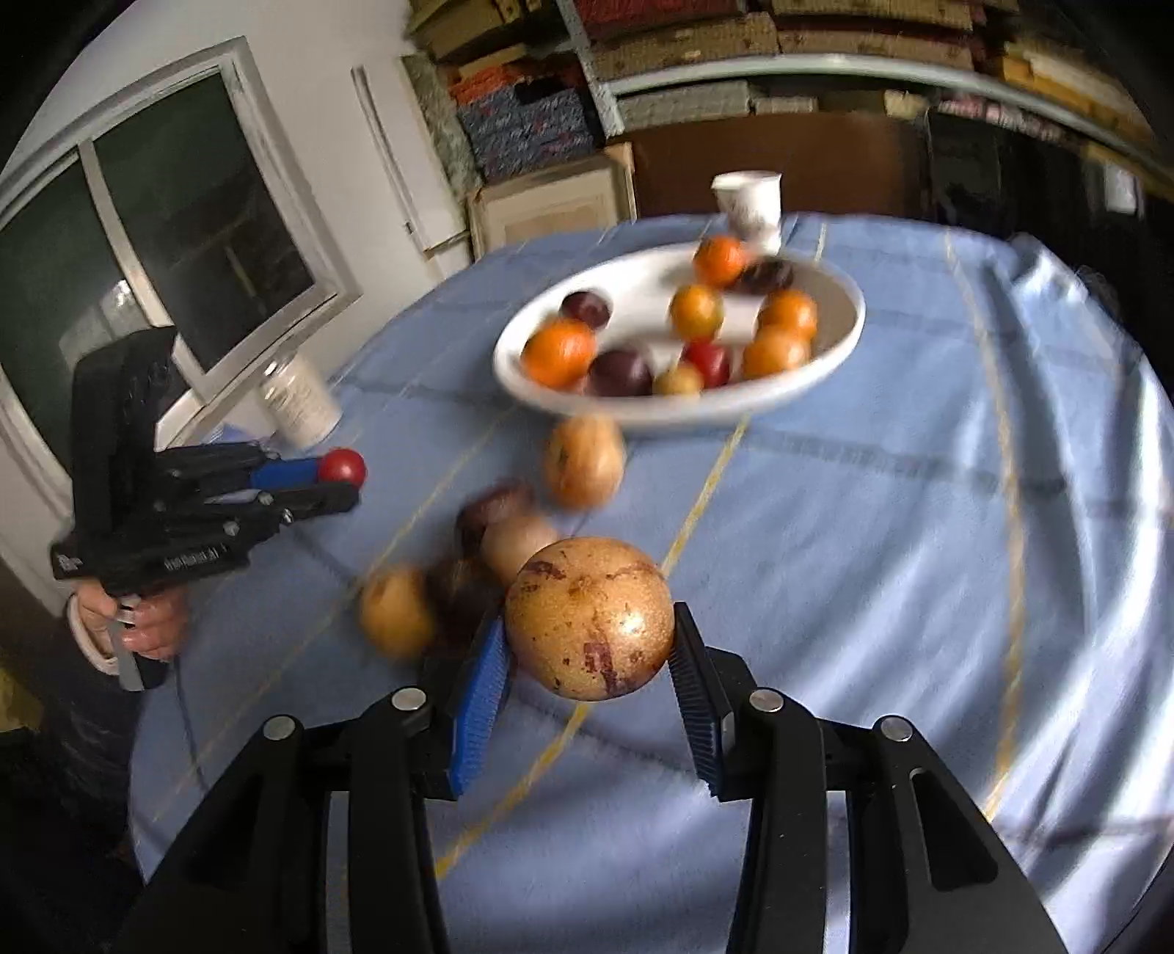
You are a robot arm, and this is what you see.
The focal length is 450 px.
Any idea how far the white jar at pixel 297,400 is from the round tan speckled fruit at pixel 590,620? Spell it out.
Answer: three hundred ninety-seven millimetres
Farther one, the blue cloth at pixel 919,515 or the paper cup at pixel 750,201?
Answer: the paper cup
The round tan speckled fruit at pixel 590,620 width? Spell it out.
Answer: forty-two millimetres
